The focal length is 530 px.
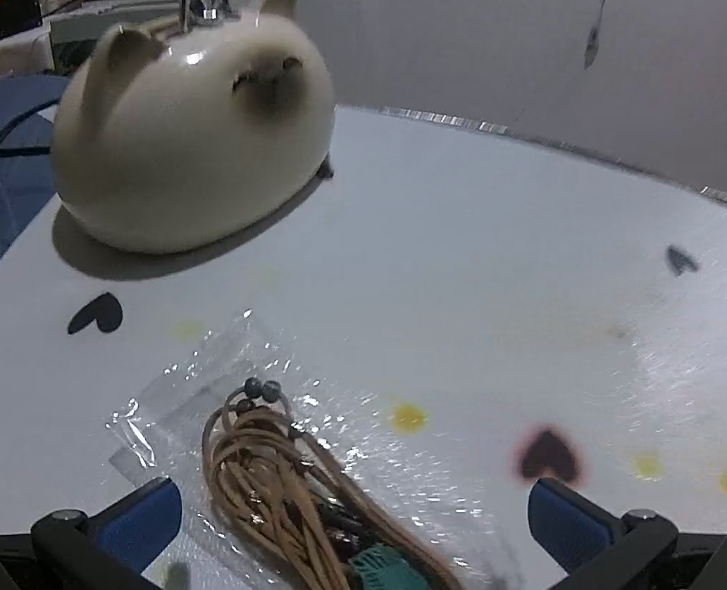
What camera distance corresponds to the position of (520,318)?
259 millimetres

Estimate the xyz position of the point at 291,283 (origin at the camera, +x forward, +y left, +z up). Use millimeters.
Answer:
(263, 36, 6)

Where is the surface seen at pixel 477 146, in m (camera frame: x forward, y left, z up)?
(0.383, -0.086, 0.115)

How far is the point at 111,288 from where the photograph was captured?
0.252 meters

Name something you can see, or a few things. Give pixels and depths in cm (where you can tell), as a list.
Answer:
- cord packet [318, 509]
- table [532, 284]: 27.9 cm

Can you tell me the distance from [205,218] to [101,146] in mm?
66

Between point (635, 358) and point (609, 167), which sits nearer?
point (635, 358)

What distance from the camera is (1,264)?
0.854 feet

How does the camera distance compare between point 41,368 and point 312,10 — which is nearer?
point 41,368

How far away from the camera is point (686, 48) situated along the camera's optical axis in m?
0.789

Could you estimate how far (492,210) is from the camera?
0.323 meters

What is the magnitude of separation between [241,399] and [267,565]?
65 mm

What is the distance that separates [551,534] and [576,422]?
11.1 centimetres

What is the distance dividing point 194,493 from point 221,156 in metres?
0.154

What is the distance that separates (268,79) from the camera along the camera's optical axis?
0.248 metres

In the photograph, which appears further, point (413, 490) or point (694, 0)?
point (694, 0)

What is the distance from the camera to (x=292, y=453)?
0.177 meters

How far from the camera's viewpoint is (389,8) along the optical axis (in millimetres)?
886
